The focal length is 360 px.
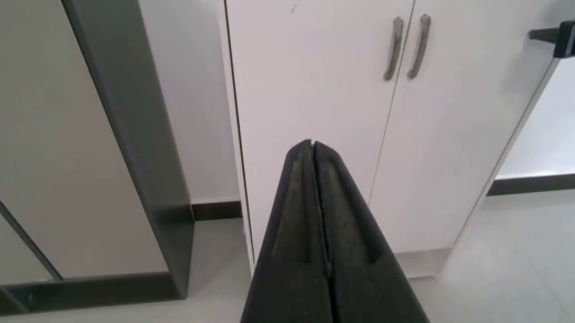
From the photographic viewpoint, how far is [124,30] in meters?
0.632

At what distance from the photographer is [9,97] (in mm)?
516

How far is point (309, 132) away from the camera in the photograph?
615 mm

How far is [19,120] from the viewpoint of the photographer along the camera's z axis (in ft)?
1.781

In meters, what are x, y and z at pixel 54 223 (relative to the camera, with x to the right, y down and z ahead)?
(-0.457, 0.122, 0.698)

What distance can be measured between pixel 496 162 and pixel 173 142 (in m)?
0.751

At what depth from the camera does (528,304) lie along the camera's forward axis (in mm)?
962

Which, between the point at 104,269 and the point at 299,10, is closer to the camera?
the point at 299,10

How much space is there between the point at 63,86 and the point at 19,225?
1.158 ft

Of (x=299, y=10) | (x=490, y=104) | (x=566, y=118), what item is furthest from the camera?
(x=566, y=118)

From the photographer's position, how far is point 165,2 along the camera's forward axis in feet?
2.381

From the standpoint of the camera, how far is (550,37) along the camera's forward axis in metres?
0.528

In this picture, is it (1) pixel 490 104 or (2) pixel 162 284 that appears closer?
(1) pixel 490 104

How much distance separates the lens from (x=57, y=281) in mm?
826

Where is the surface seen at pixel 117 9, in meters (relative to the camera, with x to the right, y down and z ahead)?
(-0.284, -0.254, 0.602)

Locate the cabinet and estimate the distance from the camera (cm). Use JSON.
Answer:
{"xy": [316, 76], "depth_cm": 55.3}

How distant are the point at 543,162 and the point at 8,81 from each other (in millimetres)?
1453

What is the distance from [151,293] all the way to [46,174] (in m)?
0.450
